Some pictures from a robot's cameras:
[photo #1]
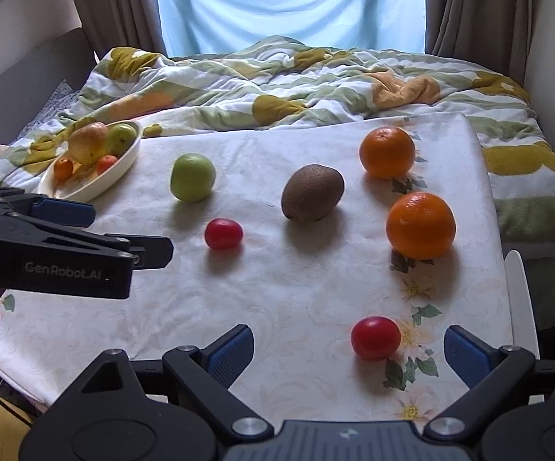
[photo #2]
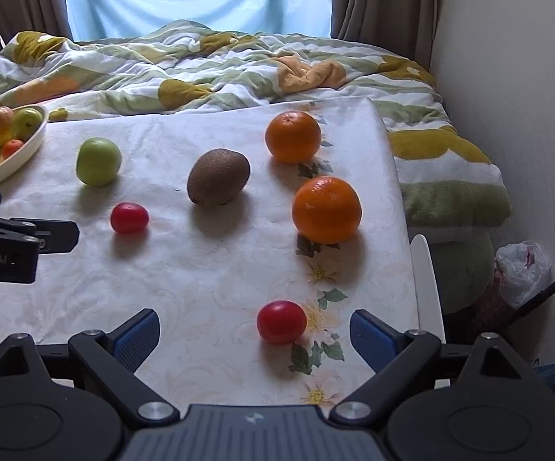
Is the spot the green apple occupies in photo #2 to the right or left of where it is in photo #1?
Left.
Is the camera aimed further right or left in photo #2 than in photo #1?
Right.
